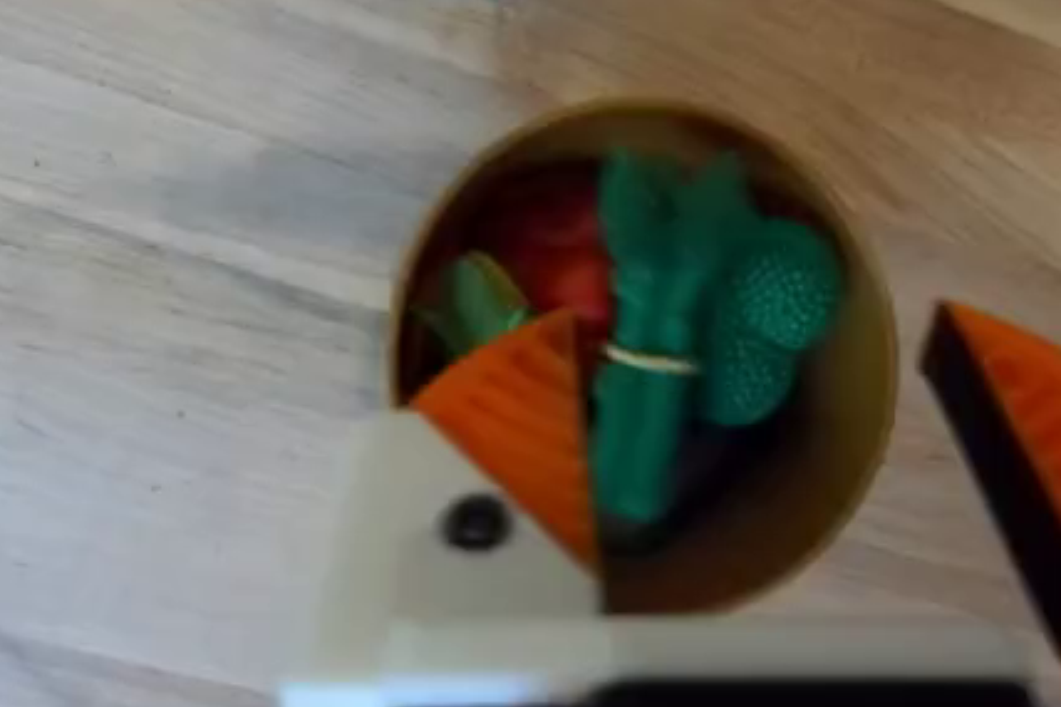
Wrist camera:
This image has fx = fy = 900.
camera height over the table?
12.8 inches
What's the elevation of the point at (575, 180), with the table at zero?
2.3 inches
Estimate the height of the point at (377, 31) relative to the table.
0.0 inches
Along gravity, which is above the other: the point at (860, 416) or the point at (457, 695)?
the point at (457, 695)
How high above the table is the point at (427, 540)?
9.2 inches
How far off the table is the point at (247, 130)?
0.0 inches
